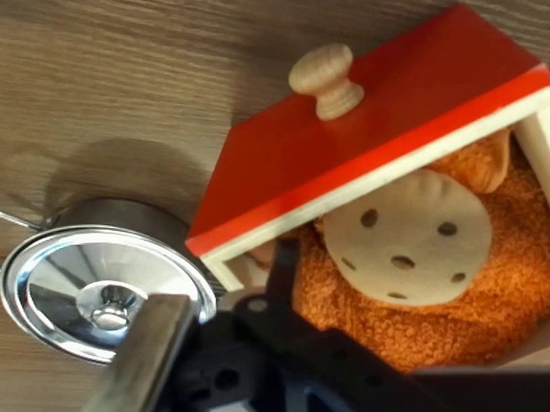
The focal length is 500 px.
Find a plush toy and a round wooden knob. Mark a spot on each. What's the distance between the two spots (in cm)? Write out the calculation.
Plush toy: pixel (427, 265), depth ≈ 16.1 cm
Round wooden knob: pixel (318, 74), depth ≈ 16.7 cm
Difference across the image ≈ 7.3 cm
Depth difference = 16.7 - 16.1 = 0.6 cm
Straight-line distance = sqrt(difference across the image^2 + depth difference^2) = sqrt(7.3^2 + 0.6^2) = 7.3 cm
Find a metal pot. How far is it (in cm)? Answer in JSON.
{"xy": [105, 257], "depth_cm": 23.1}
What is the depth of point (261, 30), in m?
0.204
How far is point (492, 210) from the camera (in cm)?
18.4
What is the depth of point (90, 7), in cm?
19.5
